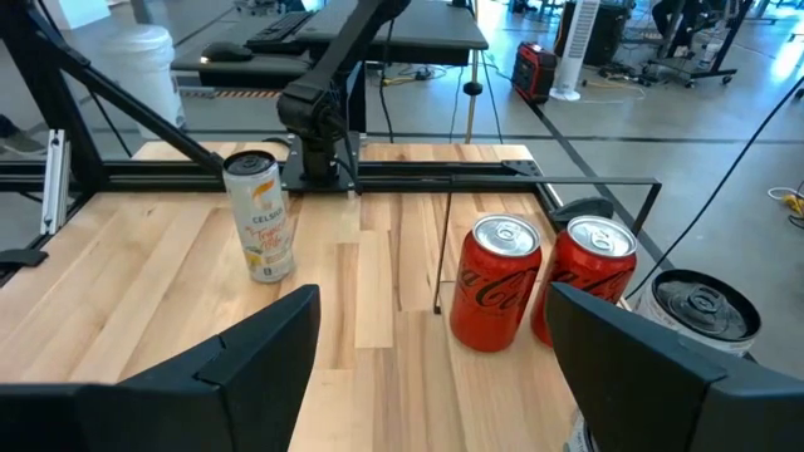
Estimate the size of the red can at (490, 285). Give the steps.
True span ≈ 12.8 cm
Endpoints: (470, 347), (514, 216)
Span in the image = √((514 - 470)² + (347 - 216)²) = 138 px
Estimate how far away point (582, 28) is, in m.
3.249
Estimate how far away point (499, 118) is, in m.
3.047
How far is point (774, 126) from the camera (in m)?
3.088
